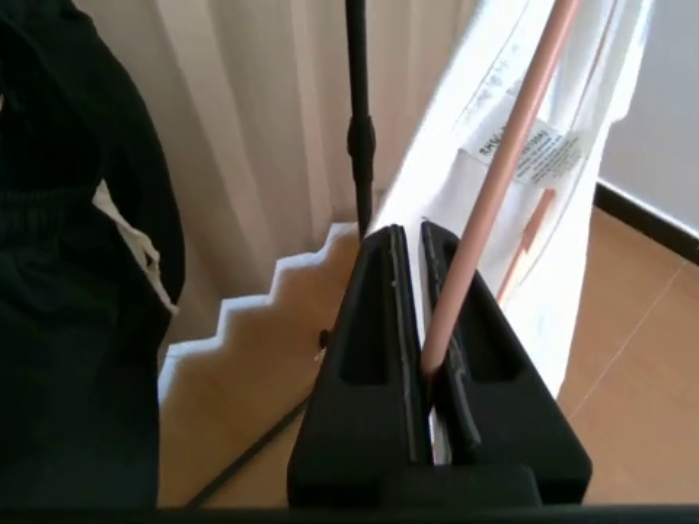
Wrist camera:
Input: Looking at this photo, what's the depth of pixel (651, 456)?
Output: 99.8 cm
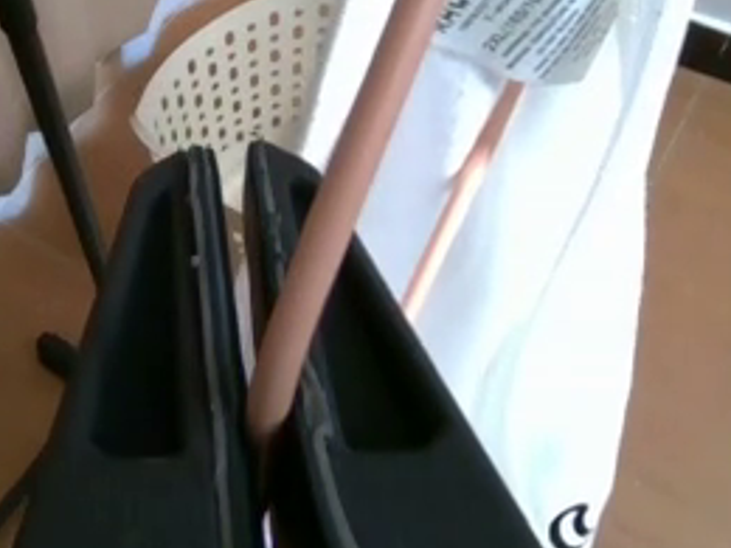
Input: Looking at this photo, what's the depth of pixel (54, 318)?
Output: 117.0 cm
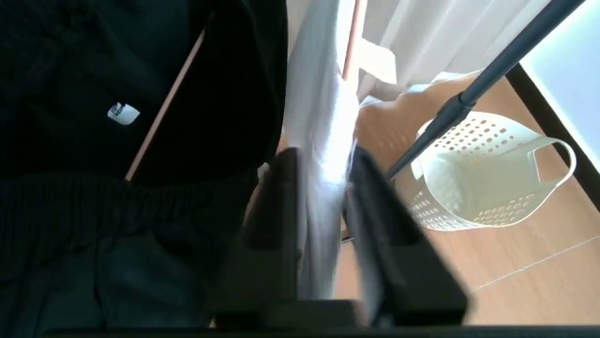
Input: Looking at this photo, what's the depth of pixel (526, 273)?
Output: 105.1 cm
